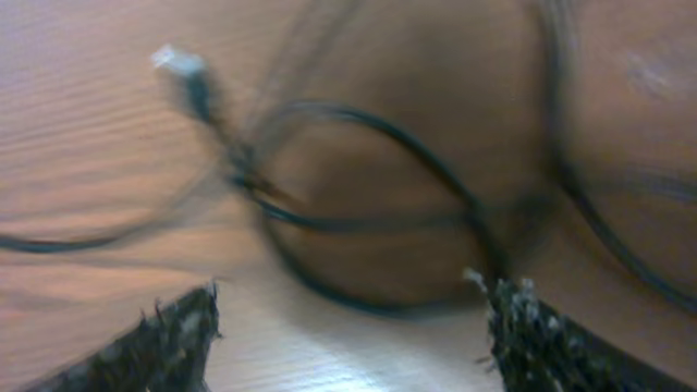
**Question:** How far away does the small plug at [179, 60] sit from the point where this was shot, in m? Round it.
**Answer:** about 0.20 metres

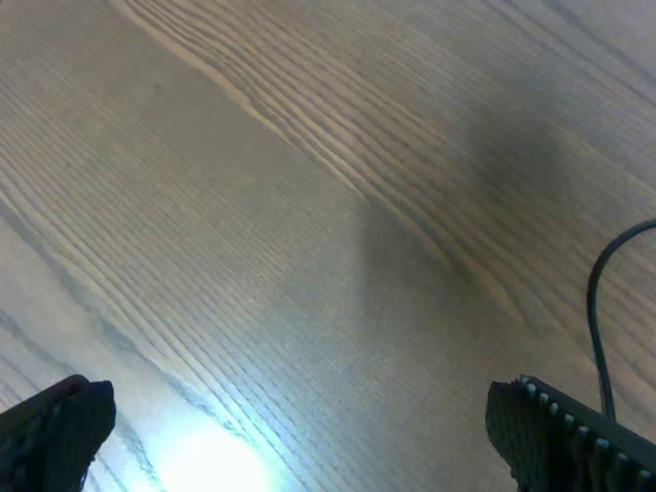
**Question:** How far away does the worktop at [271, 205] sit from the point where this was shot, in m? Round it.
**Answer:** about 0.33 metres

